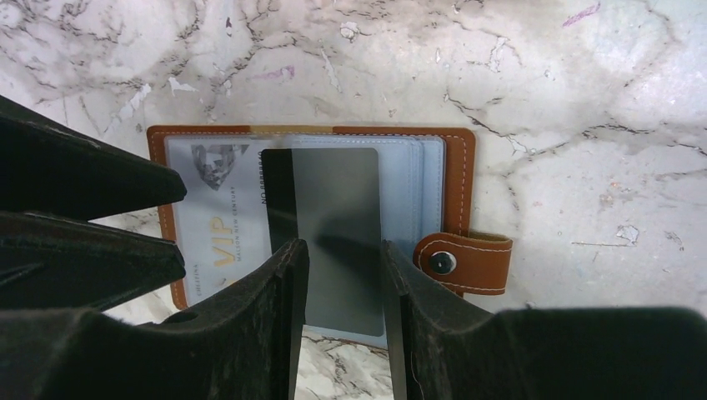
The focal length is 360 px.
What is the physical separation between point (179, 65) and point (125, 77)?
42mm

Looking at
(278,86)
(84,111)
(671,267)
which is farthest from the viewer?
(84,111)

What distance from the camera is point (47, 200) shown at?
5.23 inches

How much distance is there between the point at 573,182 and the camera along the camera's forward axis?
0.130m

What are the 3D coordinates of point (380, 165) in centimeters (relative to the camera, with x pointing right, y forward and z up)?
(1.0, 14.5, 1.5)

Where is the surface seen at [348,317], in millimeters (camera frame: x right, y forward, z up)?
(-4, 170, -55)

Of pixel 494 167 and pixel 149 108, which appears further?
pixel 149 108

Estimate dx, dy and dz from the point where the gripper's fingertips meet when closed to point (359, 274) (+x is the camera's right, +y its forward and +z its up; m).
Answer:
(0.007, 0.012, -0.013)

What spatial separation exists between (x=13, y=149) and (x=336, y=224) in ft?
0.379

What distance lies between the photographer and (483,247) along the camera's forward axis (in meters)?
0.129

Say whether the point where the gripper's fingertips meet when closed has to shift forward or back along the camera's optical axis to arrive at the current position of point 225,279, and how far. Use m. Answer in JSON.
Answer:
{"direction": "forward", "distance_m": 0.039}

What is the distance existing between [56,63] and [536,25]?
26.4 centimetres

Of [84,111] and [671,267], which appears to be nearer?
[671,267]

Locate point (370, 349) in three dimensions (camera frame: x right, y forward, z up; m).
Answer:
(0.007, 0.180, -0.074)

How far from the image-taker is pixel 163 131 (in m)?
0.180

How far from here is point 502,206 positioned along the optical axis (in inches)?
5.54

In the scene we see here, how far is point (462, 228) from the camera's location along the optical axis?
143 mm

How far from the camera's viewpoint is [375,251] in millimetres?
155

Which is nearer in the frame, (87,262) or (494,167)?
(87,262)

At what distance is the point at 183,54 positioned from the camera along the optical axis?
181mm

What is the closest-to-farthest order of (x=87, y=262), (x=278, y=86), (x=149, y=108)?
1. (x=87, y=262)
2. (x=278, y=86)
3. (x=149, y=108)

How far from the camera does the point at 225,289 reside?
0.306ft

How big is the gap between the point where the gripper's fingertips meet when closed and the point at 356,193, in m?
0.023

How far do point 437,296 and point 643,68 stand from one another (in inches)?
4.02

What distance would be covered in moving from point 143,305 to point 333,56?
0.679 ft

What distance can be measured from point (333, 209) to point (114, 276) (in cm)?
8.2

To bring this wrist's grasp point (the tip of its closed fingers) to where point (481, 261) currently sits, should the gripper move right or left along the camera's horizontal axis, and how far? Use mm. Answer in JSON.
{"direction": "right", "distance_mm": 50}
